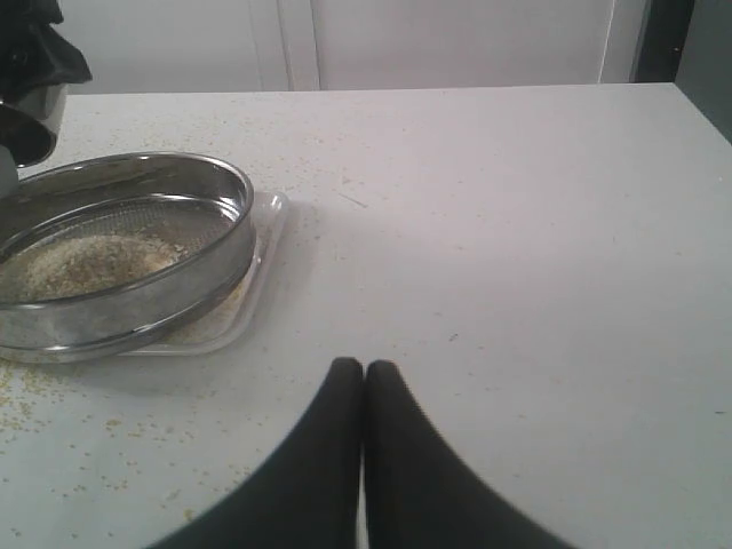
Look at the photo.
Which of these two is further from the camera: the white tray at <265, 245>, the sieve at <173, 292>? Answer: The white tray.
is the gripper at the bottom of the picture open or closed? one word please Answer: closed
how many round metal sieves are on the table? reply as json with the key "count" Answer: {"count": 1}
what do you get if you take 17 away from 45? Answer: it's 28
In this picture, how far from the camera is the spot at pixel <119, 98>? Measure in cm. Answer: 73.9 cm.
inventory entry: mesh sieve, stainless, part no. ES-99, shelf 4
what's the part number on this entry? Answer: the part number is ES-99.
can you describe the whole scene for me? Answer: a round metal sieve holding some pale brown grainy stuff sits on a clear tray at the left of a white table, with crumbs scattered around it. a shiny metal object with a dark part pokes in at the upper left. dark gripper fingers come in from the bottom, and most of the right side of the table is clear.
